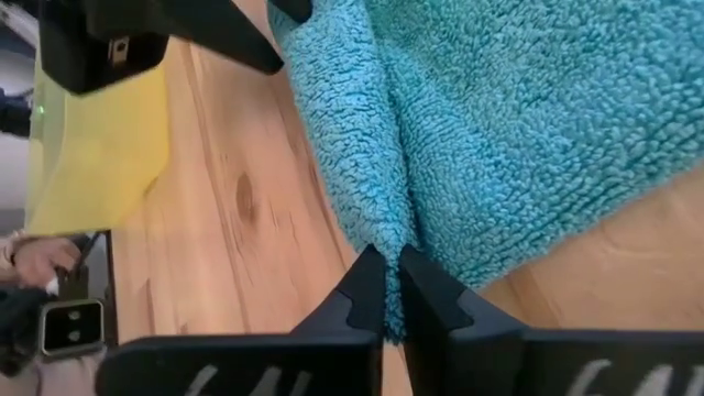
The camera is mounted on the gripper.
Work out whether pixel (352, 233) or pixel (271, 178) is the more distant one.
Pixel (271, 178).

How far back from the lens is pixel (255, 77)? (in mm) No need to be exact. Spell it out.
Two hundred millimetres.

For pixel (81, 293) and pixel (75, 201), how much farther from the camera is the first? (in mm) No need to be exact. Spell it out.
Fifty-nine millimetres.

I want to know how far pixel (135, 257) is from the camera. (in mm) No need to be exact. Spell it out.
Three hundred fourteen millimetres.

